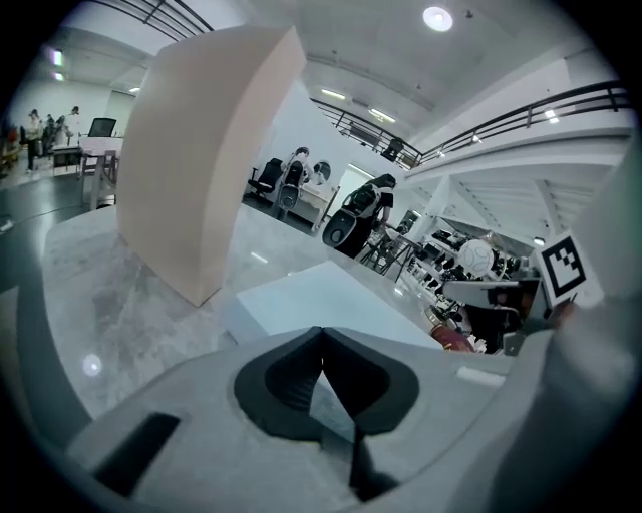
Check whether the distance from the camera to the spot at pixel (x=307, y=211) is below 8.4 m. yes
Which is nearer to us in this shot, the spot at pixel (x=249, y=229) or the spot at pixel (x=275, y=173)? the spot at pixel (x=249, y=229)
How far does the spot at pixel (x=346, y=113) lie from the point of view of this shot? 3.89 m
